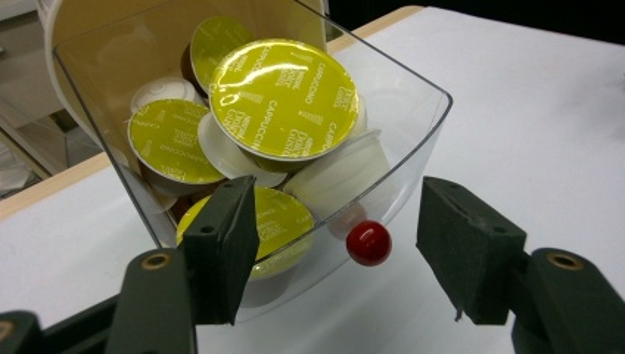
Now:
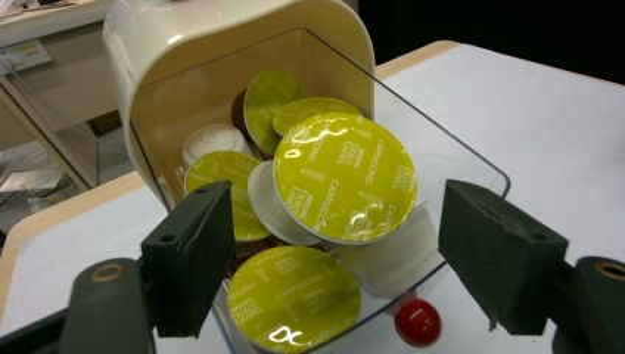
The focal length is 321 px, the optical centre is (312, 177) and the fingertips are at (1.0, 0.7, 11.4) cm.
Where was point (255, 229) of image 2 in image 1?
[207, 173]
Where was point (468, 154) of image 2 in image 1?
[416, 80]
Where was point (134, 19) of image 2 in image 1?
out of view
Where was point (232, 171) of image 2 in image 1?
[180, 118]
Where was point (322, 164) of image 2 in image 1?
[260, 87]
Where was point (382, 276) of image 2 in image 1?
[332, 201]
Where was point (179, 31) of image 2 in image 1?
out of view
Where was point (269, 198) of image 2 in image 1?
[219, 142]
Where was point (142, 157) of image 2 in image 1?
[82, 111]
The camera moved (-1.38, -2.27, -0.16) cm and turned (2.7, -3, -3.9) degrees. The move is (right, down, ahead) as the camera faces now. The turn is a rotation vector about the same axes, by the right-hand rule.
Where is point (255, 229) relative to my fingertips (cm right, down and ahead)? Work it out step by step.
In image 1: (207, 173)
Lens distortion: small
With the camera's turn undone = (207, 173) rotated by (-2.7, 3, 3.9) degrees = (225, 182)
Disparity in y = 182 − 229 = -47 px
Pixels from centre = 182 − 177 = 5 px
Depth = (focal length × move down − pixels from centre × move ahead) / disparity = (321 × (-2.27) − 5 × (-0.16)) / (-47) = (-728.67 − (-0.8)) / (-47) = -727.87 / (-47) = 15.5 cm
Right of the camera = (x − centre x) × depth / focal length = (255 − 312) × 15.5 / 321 = -2.8 cm
Down from the camera = (y − centre y) × depth / focal length = (229 − 177) × 15.5 / 321 = 2.5 cm
Offset = (right, down, depth) − fingertips = (-2.8, 2.5, 15.5) − (1.0, 0.7, 11.4) = (-3.8, 1.8, 4.1) cm
If I closed now, would that point be between the fingertips? no
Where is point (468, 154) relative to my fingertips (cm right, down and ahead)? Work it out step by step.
In image 1: (416, 80)
Lens distortion: small
With the camera's turn undone = (416, 80) rotated by (-2.7, 3, 3.9) degrees = (439, 102)
Disparity in y = 102 − 154 = -52 px
Pixels from centre = 102 − 177 = -75 px
Depth = (focal length × move down − pixels from centre × move ahead) / disparity = (321 × (-2.27) − (-75) × (-0.16)) / (-52) = (-728.67 − 12) / (-52) = -740.67 / (-52) = 14.2 cm
Right of the camera = (x − centre x) × depth / focal length = (468 − 312) × 14.2 / 321 = 6.9 cm
Down from the camera = (y − centre y) × depth / focal length = (154 − 177) × 14.2 / 321 = -1.0 cm
Offset = (right, down, depth) − fingertips = (6.9, -1.0, 14.2) − (1.0, 0.7, 11.4) = (5.9, -1.7, 2.8) cm
If I closed now, would that point be between the fingertips? no
